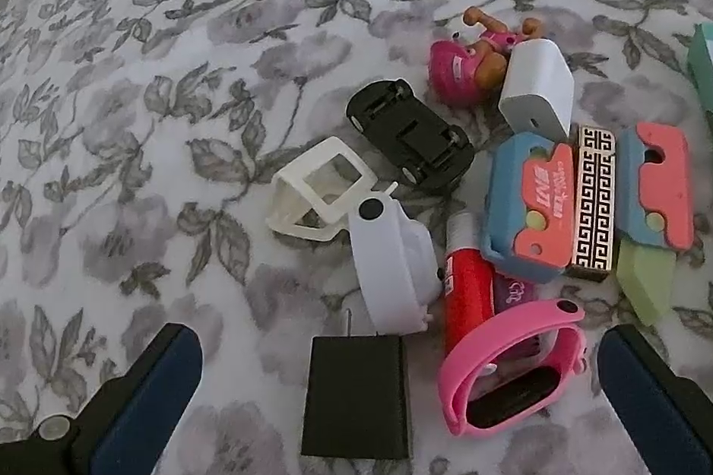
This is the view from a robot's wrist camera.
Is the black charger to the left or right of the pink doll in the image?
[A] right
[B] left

B

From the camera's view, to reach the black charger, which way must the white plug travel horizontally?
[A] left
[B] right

A

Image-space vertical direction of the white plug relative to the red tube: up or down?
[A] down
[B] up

B

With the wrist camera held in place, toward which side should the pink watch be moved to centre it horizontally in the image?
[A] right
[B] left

B

